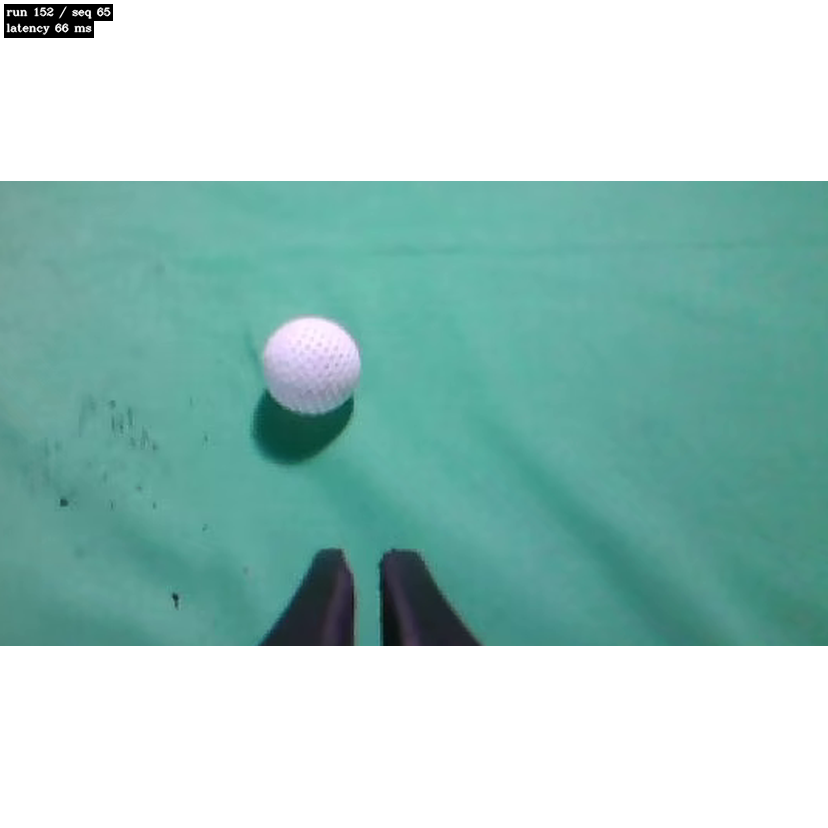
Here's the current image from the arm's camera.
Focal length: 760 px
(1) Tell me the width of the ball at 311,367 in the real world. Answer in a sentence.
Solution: My estimate is 3.8 centimeters.
